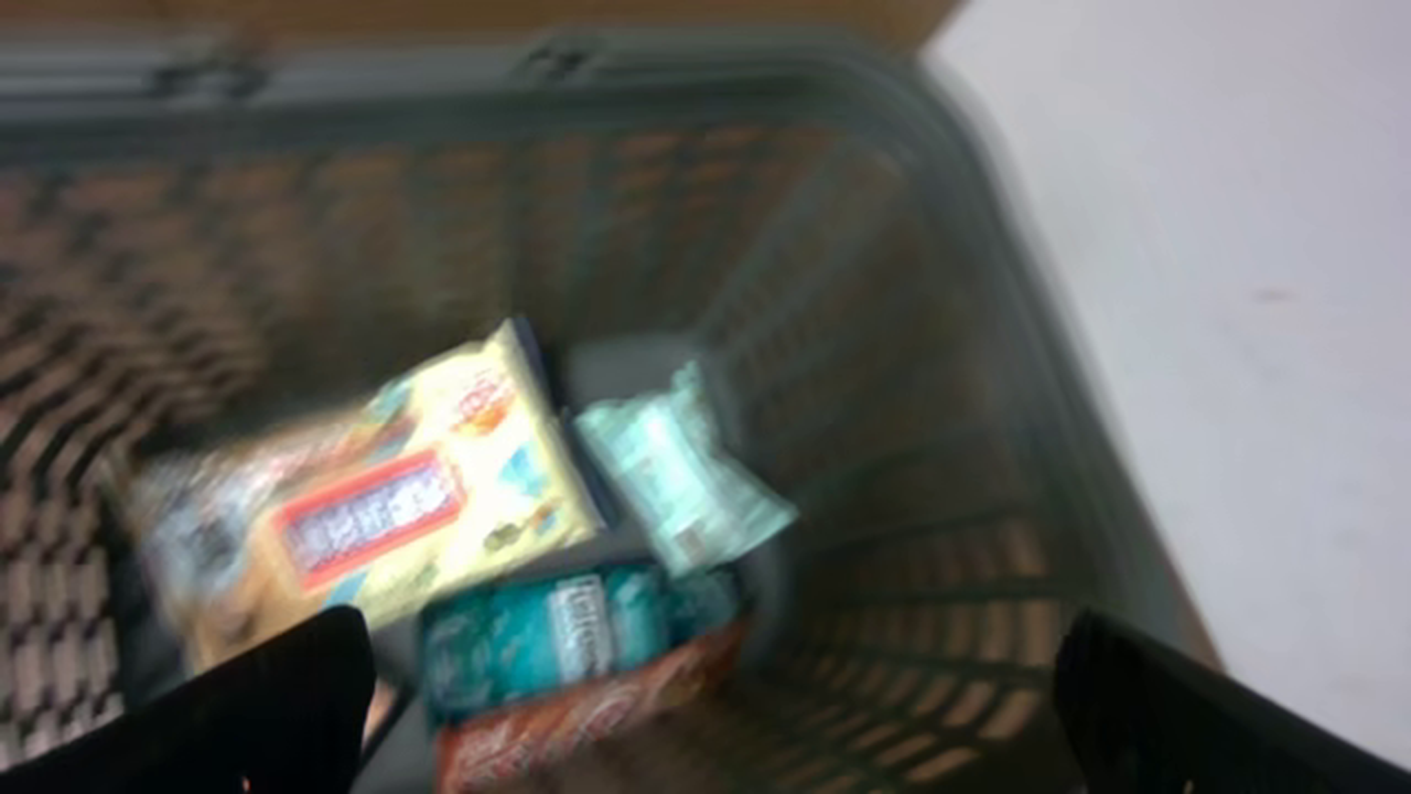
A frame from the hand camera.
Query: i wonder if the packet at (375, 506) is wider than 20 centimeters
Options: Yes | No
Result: No
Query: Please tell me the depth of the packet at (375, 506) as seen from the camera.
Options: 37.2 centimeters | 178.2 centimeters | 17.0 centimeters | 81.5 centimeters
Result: 37.2 centimeters
